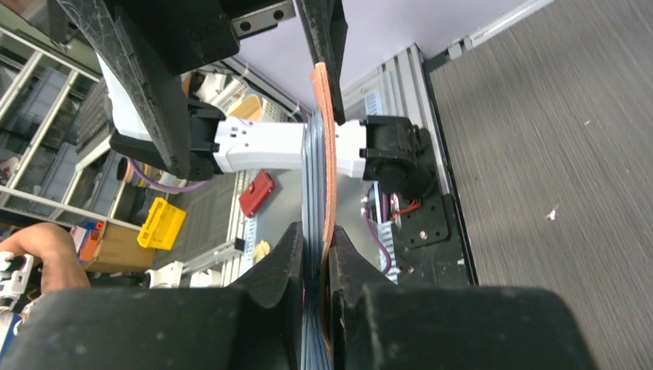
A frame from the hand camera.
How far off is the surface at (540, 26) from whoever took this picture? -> around 48.5 cm
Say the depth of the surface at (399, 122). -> around 43.6 cm
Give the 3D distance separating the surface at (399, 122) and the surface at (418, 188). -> around 10.4 cm
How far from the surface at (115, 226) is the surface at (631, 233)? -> around 365.1 cm
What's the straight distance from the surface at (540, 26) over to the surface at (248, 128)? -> around 45.1 cm
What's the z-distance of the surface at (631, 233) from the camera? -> around 33.0 cm
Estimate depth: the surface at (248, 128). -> around 43.4 cm
